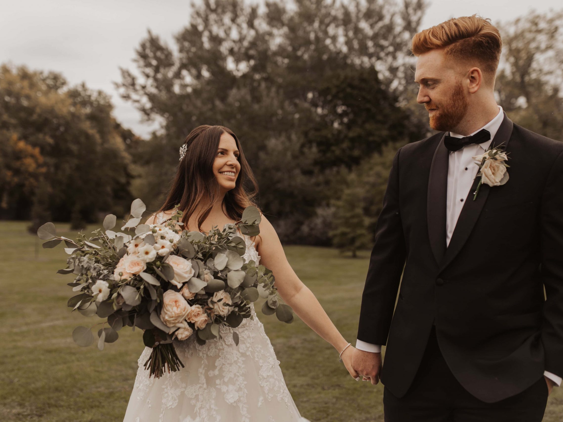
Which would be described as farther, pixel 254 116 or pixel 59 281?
pixel 254 116

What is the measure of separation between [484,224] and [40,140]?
139 feet

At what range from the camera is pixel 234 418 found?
9.41 ft

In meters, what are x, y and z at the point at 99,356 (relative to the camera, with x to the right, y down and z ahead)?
(-2.81, 2.25, 7.75)

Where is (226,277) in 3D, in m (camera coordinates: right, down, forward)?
(-0.28, 0.33, 2.53)

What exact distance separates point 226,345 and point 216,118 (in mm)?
25966

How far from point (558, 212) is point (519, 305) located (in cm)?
44

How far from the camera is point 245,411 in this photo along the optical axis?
289 cm

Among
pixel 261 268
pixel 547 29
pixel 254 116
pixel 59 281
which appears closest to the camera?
pixel 261 268

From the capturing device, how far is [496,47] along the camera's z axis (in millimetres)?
2336

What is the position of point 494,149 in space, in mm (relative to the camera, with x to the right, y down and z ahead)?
(956, -278, 2279)

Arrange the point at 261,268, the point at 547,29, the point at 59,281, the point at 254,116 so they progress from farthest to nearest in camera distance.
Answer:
the point at 254,116
the point at 547,29
the point at 59,281
the point at 261,268

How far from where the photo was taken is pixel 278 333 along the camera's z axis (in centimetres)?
908

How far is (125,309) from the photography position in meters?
2.29

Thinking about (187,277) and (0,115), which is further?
(0,115)

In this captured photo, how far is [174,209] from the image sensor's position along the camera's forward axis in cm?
322

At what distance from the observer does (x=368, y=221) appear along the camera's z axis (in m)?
21.7

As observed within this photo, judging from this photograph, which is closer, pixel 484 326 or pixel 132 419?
pixel 484 326

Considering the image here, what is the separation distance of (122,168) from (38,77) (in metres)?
10.6

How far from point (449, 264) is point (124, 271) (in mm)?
1482

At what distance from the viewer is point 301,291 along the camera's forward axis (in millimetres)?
3282

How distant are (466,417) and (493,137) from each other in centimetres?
129

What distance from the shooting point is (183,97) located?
30013 mm
